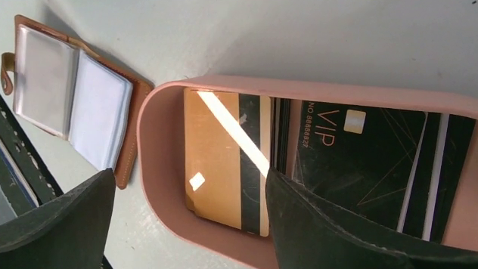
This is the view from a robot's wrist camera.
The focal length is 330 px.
In 3D, how far are the fingertips from the pink tray at [473, 232]? 12.9 centimeters
